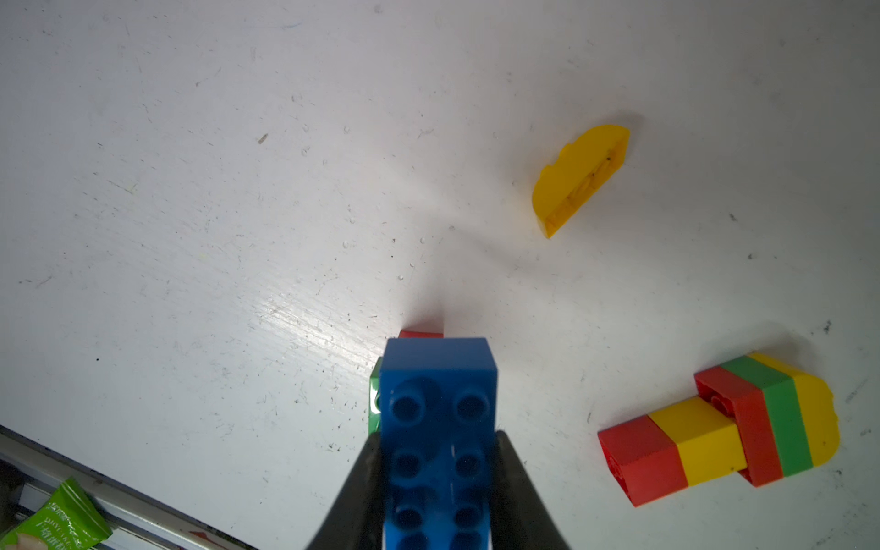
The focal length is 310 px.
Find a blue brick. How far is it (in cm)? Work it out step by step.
Pixel: (438, 379)
Edges: (381, 444), (493, 444)
Span in the image = 493 − 381 = 112 px
Real span ≈ 3.0 cm
Distance from the camera = focal length × real span / span in the image = 310 × 3.0 / 112 = 8.3 cm
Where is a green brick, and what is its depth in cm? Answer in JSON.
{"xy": [774, 382], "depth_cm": 19.4}
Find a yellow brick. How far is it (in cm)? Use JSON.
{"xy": [704, 434], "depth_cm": 20.0}
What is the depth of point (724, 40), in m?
0.19
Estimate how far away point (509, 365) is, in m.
0.23
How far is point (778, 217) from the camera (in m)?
0.21
